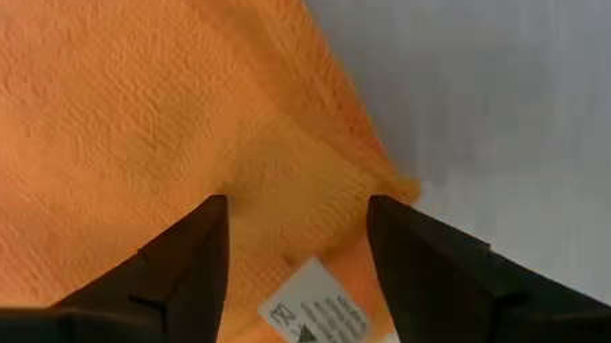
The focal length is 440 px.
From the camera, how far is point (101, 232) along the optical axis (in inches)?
4.73

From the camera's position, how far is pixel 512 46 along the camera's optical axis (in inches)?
4.14

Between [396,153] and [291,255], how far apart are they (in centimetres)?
3.8

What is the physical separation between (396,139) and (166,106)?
0.058m

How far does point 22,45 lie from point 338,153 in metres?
0.083

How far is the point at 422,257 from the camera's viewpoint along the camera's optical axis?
8.2 centimetres

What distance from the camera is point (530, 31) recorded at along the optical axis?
10.4cm

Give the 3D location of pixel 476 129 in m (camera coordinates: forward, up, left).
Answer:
(0.113, 0.010, -0.042)

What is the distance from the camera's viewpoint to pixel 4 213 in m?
0.119

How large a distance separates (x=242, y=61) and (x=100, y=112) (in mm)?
39

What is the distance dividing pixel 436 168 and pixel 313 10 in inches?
2.00

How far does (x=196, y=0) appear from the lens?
3.87 inches

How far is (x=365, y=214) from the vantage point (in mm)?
117

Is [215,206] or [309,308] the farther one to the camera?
[309,308]

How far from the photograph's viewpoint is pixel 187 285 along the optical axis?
0.216 feet

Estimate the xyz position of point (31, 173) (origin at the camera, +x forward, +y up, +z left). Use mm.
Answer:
(113, -1, 75)

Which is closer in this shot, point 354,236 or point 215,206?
point 215,206

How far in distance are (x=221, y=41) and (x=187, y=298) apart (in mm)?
61

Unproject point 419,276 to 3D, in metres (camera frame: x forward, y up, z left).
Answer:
(0.084, -0.019, -0.021)

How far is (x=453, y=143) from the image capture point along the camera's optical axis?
115 millimetres
